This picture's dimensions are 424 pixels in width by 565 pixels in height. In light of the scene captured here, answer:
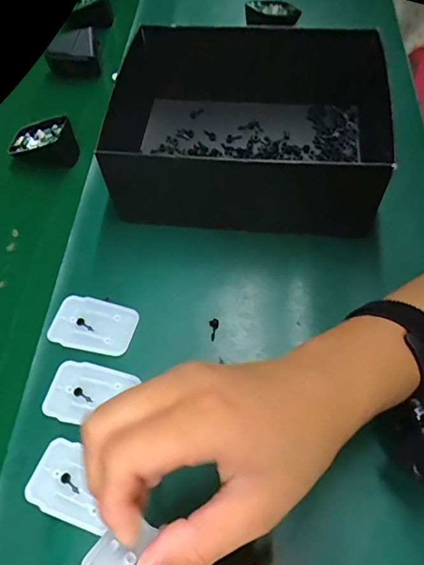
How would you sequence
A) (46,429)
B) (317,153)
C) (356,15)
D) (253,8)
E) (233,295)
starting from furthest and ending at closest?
(356,15), (253,8), (317,153), (233,295), (46,429)

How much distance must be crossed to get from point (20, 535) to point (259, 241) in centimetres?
28.5

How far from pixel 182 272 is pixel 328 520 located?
21.7cm

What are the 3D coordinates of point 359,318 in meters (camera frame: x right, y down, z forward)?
(0.092, 0.022, 0.277)

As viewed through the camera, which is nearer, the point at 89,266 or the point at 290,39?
the point at 89,266

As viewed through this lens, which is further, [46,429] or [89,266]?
[89,266]

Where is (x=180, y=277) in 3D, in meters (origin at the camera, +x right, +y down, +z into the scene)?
(-0.027, -0.005, 0.385)

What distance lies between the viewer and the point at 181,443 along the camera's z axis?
18.7 cm

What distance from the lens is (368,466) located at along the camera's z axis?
0.300 m

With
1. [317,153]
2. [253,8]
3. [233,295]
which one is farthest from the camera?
[253,8]

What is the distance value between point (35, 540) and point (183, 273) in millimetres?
219

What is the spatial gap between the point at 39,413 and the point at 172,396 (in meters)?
0.176

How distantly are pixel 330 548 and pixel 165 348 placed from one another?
0.578 ft

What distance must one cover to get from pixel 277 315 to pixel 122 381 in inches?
5.28

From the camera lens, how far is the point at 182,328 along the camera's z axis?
0.363 metres

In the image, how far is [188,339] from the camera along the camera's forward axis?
35.9cm

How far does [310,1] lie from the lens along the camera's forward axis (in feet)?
2.320

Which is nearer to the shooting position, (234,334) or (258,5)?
(234,334)

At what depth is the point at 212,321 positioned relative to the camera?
360mm

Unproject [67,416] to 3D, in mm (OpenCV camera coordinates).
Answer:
(-107, 99, 327)

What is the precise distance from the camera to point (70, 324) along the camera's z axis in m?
0.367

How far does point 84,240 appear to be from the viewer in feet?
1.329

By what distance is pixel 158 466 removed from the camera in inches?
7.34
